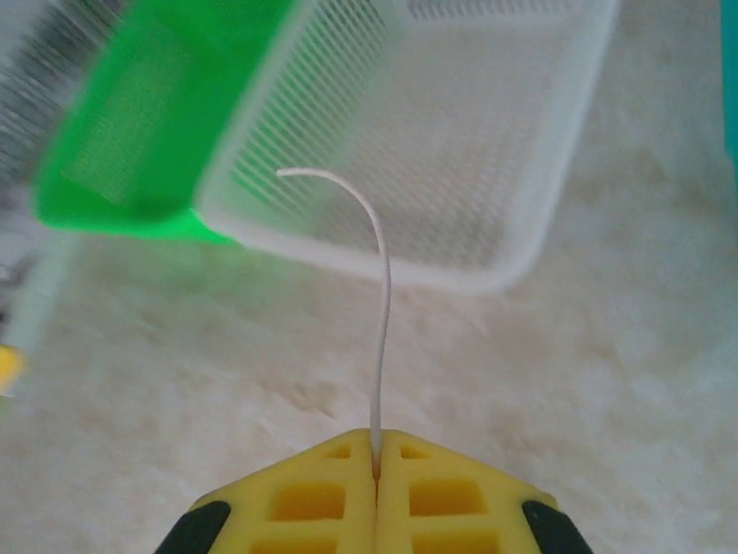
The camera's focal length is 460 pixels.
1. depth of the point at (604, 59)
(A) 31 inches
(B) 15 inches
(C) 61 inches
B
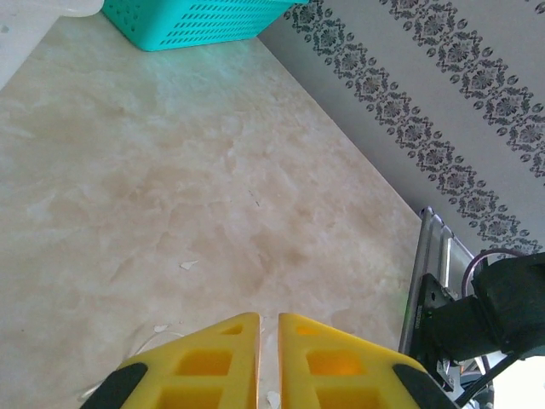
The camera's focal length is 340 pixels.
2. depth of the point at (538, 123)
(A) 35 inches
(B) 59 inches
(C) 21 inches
C
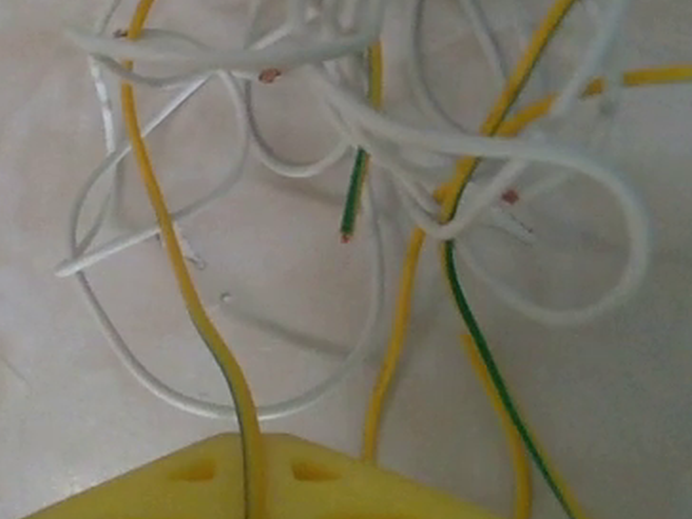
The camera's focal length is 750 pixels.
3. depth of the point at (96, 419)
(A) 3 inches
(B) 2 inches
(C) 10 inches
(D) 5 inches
D
